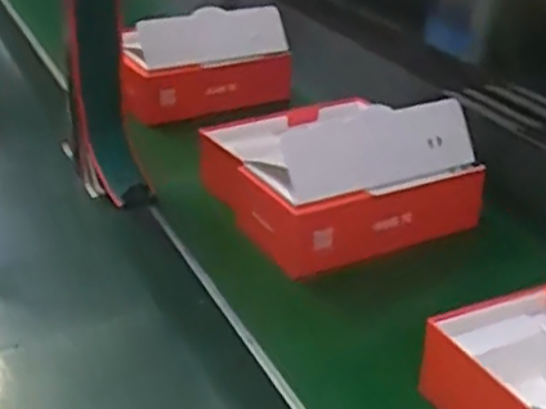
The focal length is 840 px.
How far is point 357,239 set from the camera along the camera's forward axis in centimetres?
65.0

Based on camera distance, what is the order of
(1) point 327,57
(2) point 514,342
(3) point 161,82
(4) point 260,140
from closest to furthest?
1. (2) point 514,342
2. (4) point 260,140
3. (3) point 161,82
4. (1) point 327,57

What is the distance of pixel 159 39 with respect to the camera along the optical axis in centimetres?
90.4

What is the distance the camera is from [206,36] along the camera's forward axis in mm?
909

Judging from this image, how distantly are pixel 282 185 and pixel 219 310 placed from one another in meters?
0.121

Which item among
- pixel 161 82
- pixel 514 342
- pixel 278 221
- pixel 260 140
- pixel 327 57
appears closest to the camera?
pixel 514 342

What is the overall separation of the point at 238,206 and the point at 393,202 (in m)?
0.128

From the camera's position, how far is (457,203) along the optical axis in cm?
68.1

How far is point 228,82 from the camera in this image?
0.928 meters

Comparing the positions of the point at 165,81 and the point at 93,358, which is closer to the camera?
the point at 93,358

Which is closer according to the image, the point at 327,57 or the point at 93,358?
the point at 93,358

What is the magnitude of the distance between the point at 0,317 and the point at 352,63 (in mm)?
554

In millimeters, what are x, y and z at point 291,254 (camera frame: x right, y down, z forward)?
(14, 37, 637)

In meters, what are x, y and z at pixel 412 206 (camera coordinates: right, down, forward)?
(0.110, 0.001, 0.670)

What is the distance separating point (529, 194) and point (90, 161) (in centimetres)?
42.9

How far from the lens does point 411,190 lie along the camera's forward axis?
66.5 cm

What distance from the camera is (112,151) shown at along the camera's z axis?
0.967 meters

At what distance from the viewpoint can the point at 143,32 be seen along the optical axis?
91.2 centimetres

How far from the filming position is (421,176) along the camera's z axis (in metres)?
0.669

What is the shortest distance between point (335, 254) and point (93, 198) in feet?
0.742

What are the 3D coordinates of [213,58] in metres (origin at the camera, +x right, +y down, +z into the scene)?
(-0.066, -0.161, 0.923)

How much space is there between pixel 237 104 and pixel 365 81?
16.2 cm

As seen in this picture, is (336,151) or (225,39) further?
(225,39)
